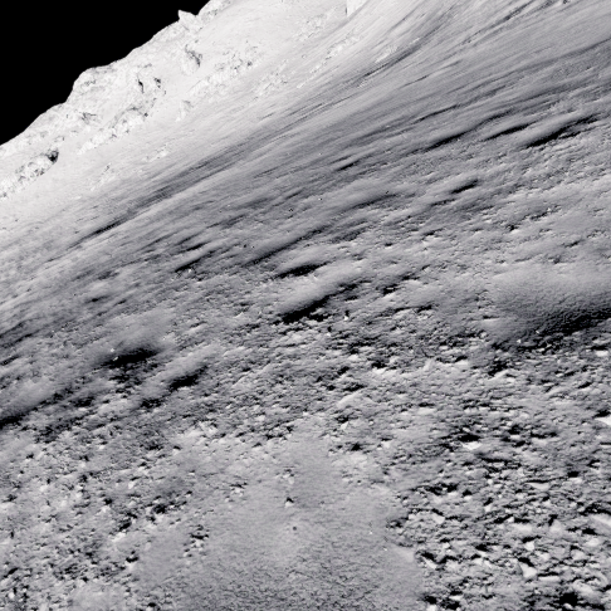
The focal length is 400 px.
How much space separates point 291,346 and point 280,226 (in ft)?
12.7

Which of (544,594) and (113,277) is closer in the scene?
(544,594)

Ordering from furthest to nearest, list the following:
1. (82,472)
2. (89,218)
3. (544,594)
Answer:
1. (89,218)
2. (82,472)
3. (544,594)

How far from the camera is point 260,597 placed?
182 cm

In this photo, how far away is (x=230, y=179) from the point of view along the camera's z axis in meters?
15.7

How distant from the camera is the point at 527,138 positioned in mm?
5967

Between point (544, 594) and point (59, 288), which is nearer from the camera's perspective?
point (544, 594)

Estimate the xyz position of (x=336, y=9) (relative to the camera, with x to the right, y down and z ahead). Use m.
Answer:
(3.19, -32.83, 48.09)

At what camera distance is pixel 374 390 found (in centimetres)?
280

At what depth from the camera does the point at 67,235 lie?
31484 millimetres

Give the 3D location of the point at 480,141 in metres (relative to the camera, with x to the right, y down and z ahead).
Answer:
(2.70, -2.52, 6.73)

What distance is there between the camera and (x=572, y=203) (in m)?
4.05

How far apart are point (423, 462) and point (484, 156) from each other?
5164 mm

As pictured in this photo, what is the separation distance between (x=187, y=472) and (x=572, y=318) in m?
2.77

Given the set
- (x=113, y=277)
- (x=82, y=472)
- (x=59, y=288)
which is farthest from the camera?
(x=59, y=288)

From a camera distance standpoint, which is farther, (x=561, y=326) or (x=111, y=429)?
(x=111, y=429)

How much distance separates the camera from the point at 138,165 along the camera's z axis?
45980 millimetres

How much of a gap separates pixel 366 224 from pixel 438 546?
14.2ft

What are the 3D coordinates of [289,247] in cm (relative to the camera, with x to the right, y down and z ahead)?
(-25, -83, 597)

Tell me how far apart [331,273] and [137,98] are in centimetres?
6611

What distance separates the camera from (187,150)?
42044 mm

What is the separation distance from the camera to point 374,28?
120 ft

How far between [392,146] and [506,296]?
6593mm
